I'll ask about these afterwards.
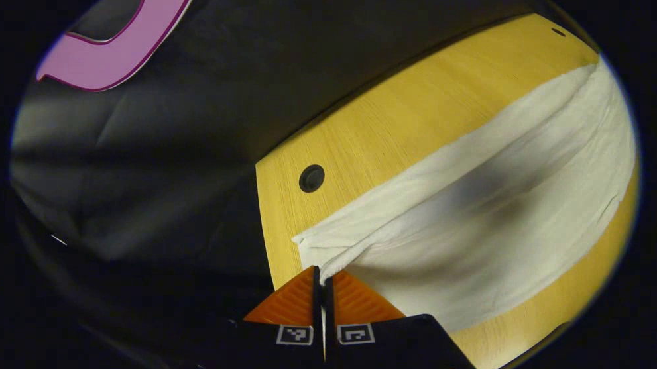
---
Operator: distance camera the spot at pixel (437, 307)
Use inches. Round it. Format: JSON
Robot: {"answer_in": 5}
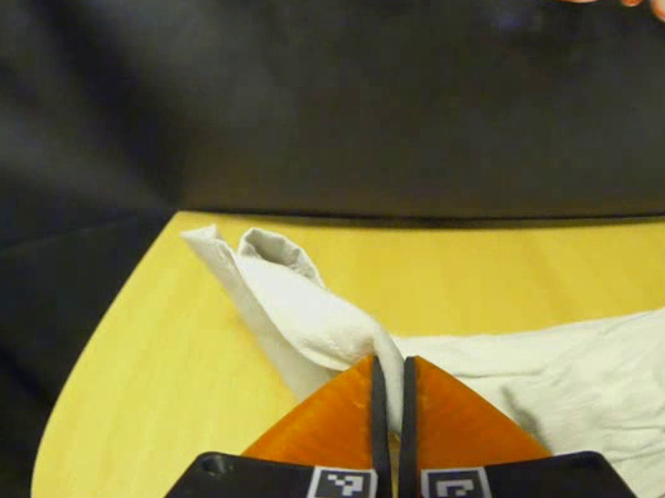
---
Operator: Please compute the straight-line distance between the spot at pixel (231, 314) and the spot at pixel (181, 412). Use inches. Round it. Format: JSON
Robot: {"answer_in": 4}
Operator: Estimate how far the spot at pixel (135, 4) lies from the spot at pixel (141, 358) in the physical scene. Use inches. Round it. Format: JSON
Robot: {"answer_in": 13}
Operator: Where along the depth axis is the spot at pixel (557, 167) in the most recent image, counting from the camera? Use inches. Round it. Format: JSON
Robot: {"answer_in": 14}
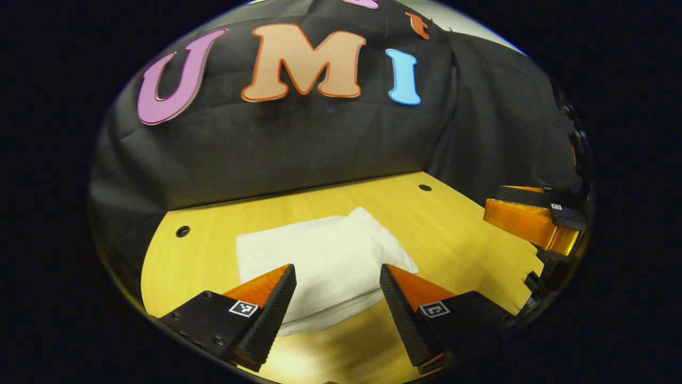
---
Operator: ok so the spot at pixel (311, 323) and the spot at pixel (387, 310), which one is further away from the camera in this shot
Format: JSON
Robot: {"answer": "spot at pixel (387, 310)"}
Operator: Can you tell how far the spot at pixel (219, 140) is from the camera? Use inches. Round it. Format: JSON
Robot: {"answer_in": 11}
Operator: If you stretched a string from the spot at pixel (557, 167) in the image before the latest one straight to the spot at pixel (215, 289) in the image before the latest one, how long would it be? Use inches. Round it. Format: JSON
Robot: {"answer_in": 14}
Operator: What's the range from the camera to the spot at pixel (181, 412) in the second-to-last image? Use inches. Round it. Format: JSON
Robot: {"answer_in": 10}
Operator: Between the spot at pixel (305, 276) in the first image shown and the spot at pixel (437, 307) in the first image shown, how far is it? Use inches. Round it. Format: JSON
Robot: {"answer_in": 4}
